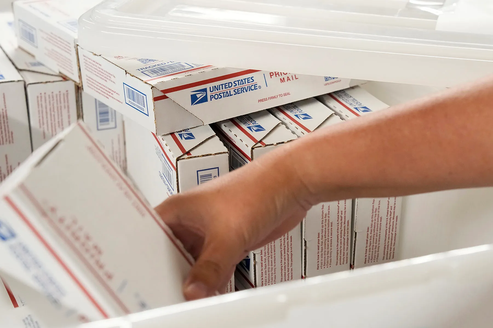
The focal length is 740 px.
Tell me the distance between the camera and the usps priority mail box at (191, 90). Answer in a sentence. The camera depth at the usps priority mail box at (191, 90) is 25.5 inches.
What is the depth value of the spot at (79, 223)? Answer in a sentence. In this image, the depth of the spot at (79, 223) is roughly 15.9 inches.
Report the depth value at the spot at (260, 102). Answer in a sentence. From the lens, the spot at (260, 102) is about 27.3 inches away.
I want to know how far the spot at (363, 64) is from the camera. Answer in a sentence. In camera coordinates, the spot at (363, 64) has a depth of 25.3 inches.
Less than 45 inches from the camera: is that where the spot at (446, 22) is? yes
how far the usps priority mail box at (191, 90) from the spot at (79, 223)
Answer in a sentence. A string stretched from the usps priority mail box at (191, 90) to the spot at (79, 223) would measure 10.4 inches.
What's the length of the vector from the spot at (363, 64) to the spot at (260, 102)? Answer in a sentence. The estimated distance from the spot at (260, 102) to the spot at (363, 64) is 4.2 inches.
